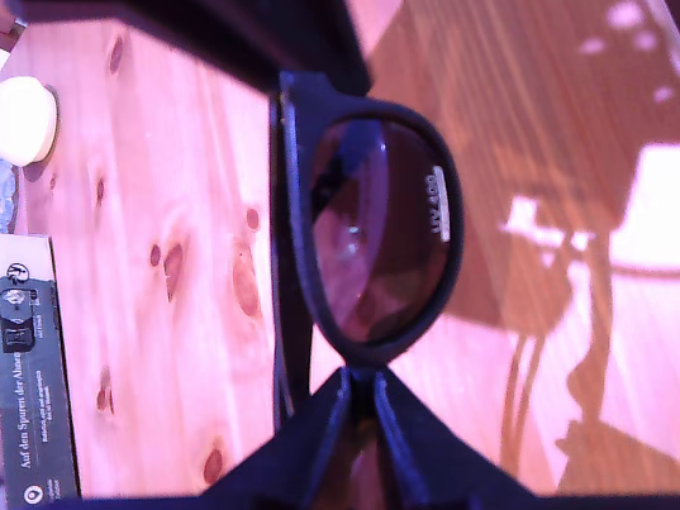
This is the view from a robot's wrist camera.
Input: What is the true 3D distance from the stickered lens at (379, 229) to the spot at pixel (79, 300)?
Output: about 43.4 centimeters
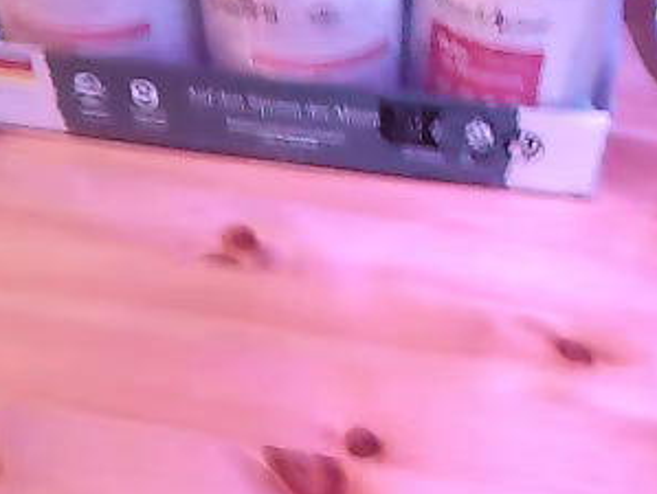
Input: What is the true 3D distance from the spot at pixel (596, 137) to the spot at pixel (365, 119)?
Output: about 11.1 centimeters
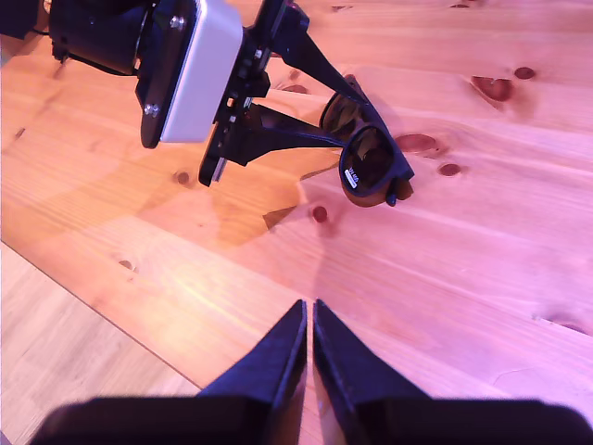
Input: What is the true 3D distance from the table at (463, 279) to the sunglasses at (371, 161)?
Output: about 10.5 centimeters
